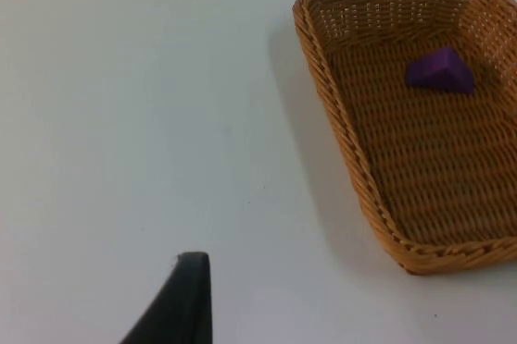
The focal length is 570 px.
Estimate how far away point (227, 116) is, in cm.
53.4
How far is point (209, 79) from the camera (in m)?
0.567
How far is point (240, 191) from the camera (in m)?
0.477
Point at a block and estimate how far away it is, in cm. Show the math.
Pixel: (438, 72)
Endpoints: (438, 91), (443, 48)
Span in the image = √((443 − 438)² + (91 − 48)²) = 43 px
True span ≈ 3.9 cm
Depth = focal length × true span ÷ span in the image = 570 × 3.9 ÷ 43 = 51.7 cm
